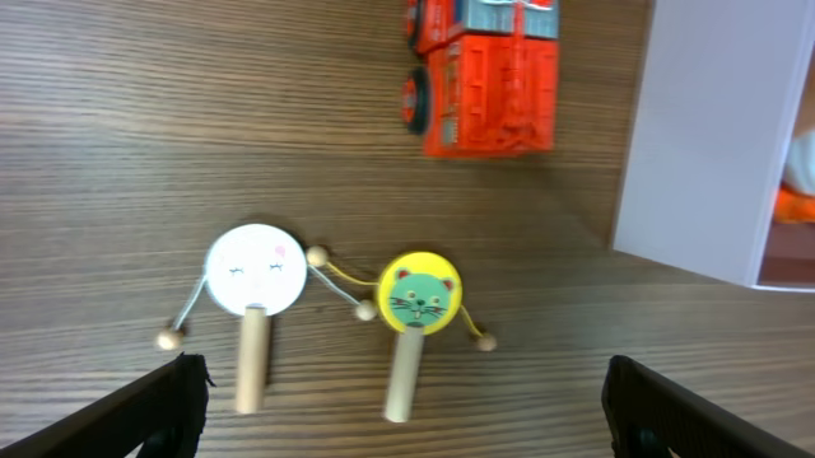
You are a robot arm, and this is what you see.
Input: To reach the white drum at 256,270, does the cat-face drum at 420,293 need to go left or right, judging by the image?
Output: left
Input: Hey, are your fingertips off to the right of the truck at 490,76? (Y/N)
Output: N
Input: Considering only up and down in the image, which one takes the gripper toward the truck at 490,76?
Output: up
